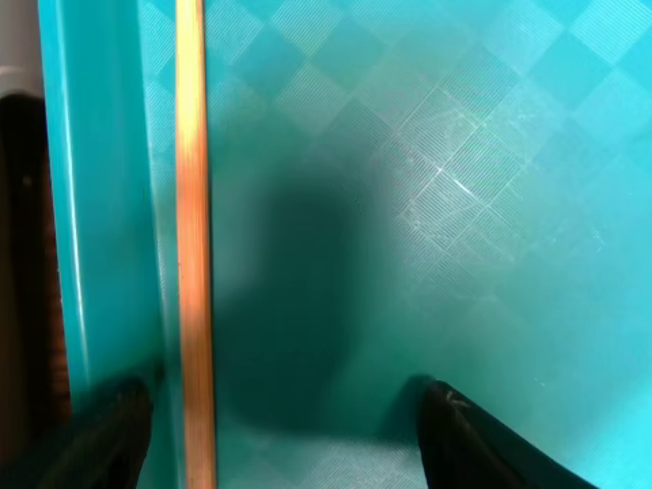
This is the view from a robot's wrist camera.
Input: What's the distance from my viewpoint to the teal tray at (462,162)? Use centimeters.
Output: 9.9 centimeters
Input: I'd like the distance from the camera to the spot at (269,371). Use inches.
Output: 4.0 inches
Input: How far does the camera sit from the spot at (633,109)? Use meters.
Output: 0.097 meters
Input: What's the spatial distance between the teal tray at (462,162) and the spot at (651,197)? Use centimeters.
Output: 3.9 centimeters
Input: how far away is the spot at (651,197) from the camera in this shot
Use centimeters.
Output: 9.8 centimeters
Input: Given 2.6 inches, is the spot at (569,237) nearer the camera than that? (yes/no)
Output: no
